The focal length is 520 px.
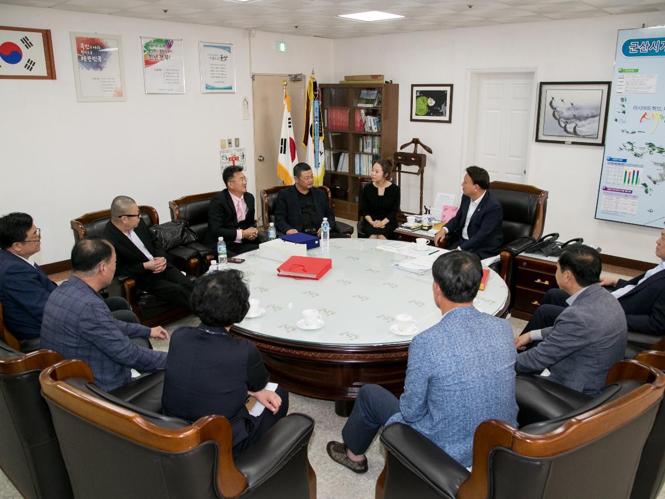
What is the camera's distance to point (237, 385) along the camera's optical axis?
1893 millimetres

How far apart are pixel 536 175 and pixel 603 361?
425 cm

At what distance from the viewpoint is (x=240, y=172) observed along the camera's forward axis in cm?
473

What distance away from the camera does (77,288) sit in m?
2.28

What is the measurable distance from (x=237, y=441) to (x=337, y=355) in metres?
0.76

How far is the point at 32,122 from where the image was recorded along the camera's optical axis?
5036mm

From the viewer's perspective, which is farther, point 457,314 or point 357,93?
point 357,93

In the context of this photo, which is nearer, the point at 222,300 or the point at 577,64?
the point at 222,300

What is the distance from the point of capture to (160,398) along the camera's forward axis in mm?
2329

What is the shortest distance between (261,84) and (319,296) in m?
4.68

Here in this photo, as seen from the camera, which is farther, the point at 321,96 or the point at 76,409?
the point at 321,96

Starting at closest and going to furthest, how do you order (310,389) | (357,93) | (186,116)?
(310,389) → (186,116) → (357,93)

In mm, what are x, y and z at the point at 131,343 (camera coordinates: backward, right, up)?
(-2428, -931, -435)

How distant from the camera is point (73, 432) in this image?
171 centimetres

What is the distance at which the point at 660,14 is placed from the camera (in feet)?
16.3

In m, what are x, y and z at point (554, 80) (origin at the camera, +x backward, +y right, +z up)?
(-5.79, 2.48, 1.89)

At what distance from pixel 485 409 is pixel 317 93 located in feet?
20.5

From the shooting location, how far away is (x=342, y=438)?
271 cm

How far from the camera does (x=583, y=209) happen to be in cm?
584

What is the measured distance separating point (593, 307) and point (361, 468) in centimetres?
132

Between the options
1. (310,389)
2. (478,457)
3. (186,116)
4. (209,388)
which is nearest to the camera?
(478,457)

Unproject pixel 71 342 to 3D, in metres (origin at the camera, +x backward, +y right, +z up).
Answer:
(-2.27, -1.13, -0.40)

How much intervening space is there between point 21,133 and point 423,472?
497 cm
